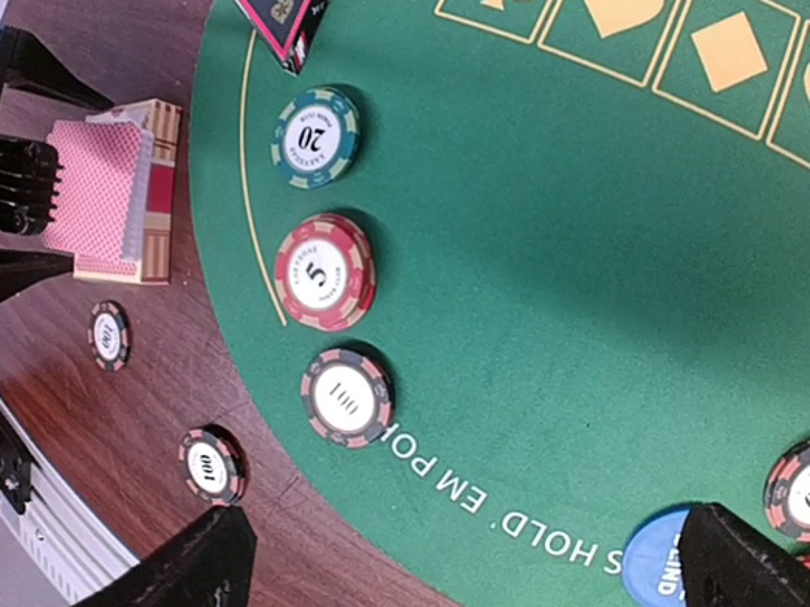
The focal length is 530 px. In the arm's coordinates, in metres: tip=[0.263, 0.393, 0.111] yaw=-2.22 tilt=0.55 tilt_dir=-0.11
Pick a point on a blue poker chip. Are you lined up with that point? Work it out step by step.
Blue poker chip: at (315, 144)
Spot straight below the gripper: (545, 428)
Gap right in the picture: about -0.084 m
Gap up in the picture: about 0.108 m
Picture right, in the arm's axes = (cos(yaw), sin(yaw)) = (cos(-2.22), sin(-2.22)) = (-0.605, -0.797)
Picture up, in the arm's axes = (-sin(yaw), cos(yaw)) = (0.797, -0.605)
Move = gap right * picture right + gap up * picture up = -0.084 * (-0.605, -0.797) + 0.108 * (0.797, -0.605) = (0.137, 0.002) m
Goal = tip + move = (0.263, 0.393) + (0.137, 0.002) = (0.400, 0.395) m
Distance to move = sqrt(0.137^2 + 0.002^2) = 0.137 m
Lined up (within 0.02 m)? 0.137 >= 0.02, so no
